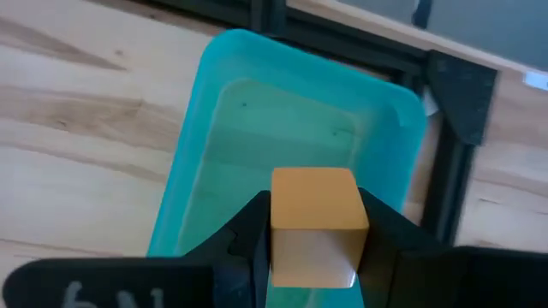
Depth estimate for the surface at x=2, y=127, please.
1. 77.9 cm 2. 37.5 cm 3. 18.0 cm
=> 3
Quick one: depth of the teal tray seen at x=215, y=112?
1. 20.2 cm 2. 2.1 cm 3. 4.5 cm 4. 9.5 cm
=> 1
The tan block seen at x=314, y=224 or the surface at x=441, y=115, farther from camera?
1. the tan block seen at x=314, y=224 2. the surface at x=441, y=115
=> 2
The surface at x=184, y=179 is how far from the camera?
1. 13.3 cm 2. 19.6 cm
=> 2
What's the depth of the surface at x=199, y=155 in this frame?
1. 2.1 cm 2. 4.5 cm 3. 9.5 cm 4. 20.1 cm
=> 4
